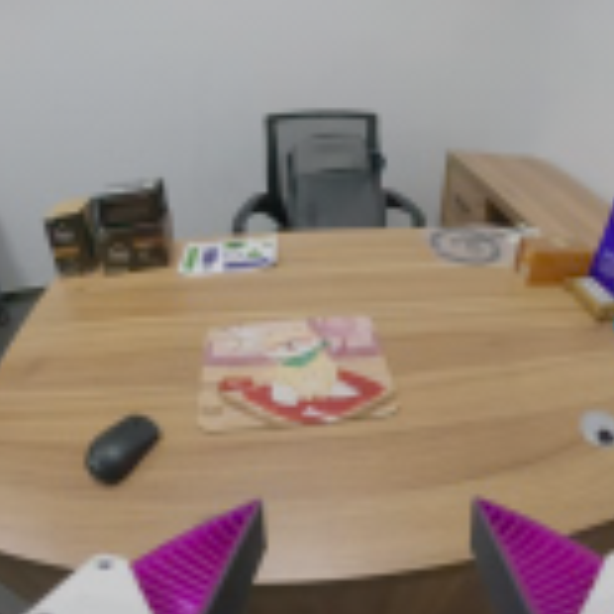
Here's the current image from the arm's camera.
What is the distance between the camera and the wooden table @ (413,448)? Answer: Maybe 18.8 in.
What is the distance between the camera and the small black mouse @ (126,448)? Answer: Maybe 18.1 in.
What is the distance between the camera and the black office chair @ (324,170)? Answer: Maybe 57.7 in.
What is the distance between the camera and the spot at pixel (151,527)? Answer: Maybe 15.7 in.
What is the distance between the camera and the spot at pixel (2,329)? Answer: Maybe 76.9 in.
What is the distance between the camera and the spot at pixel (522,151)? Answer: Maybe 73.8 in.
